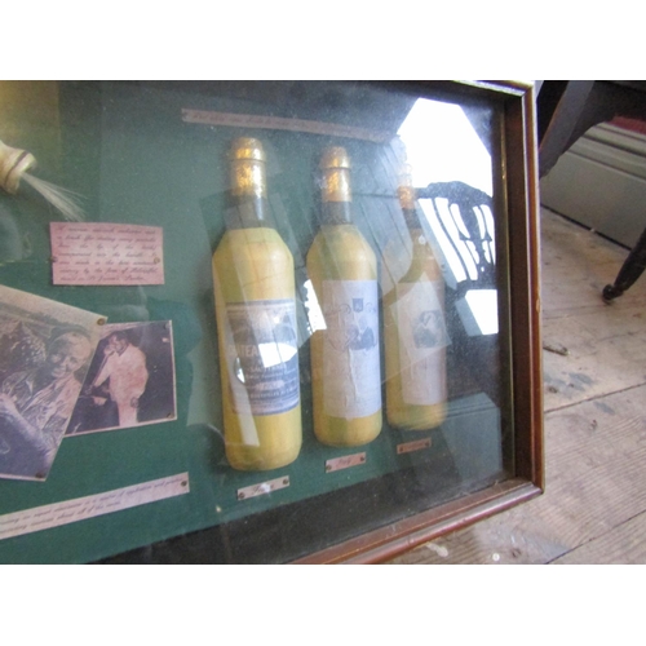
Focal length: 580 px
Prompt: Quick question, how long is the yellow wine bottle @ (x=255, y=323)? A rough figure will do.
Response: Approximately 0.17 metres.

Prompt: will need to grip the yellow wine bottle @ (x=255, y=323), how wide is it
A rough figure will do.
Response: Best guess: 0.04 metres.

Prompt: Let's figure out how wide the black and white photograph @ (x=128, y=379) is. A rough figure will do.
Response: Around 0.05 metres, I'd say.

